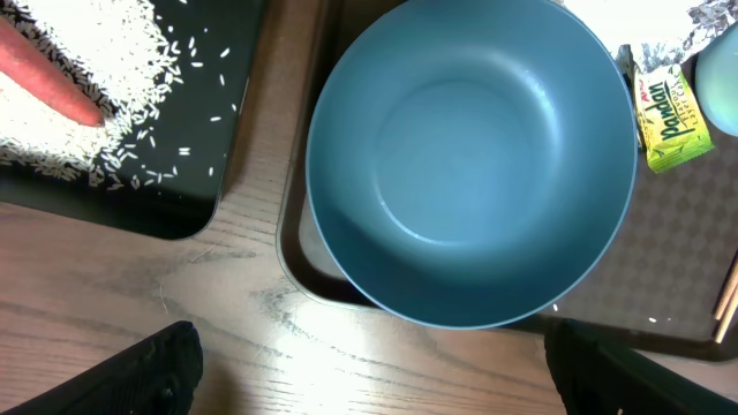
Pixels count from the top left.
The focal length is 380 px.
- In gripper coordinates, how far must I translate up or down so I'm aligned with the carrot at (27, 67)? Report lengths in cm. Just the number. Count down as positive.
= -5.2
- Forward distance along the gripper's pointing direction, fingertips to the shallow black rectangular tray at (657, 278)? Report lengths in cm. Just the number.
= 17.7
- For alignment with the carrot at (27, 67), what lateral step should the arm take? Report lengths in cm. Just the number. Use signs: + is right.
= -19.2
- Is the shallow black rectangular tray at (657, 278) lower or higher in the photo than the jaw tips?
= higher
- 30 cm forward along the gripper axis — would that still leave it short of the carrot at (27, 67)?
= nope
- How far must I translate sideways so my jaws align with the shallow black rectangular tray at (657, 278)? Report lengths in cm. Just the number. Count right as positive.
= 23.4
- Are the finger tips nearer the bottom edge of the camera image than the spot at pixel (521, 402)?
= nope
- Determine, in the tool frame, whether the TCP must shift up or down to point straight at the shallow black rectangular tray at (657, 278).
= down
